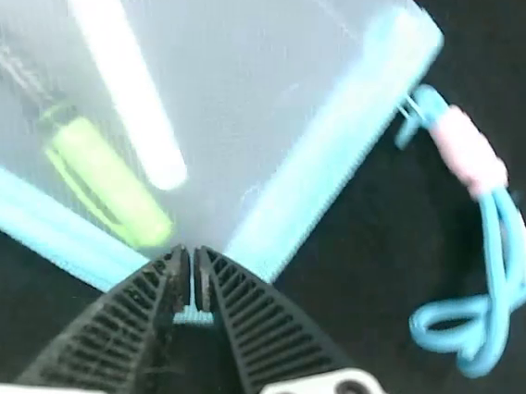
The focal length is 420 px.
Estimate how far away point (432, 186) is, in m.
0.179
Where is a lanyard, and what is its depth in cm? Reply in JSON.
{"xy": [495, 255], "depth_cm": 16.4}
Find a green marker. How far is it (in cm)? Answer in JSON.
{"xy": [105, 181], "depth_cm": 13.5}
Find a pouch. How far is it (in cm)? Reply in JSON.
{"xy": [257, 98], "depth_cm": 15.8}
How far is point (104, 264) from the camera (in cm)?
13.3
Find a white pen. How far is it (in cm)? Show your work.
Location: (123, 90)
Opposite edges: (108, 91), (150, 74)
Size in pixels = √((150 - 108)² + (91 - 74)²) = 45 px
Physical size ≈ 1.5 cm
Depth = focal length × physical size / size in pixels = 420 × 1.5 / 45 = 14.0 cm
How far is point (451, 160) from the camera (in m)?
0.177
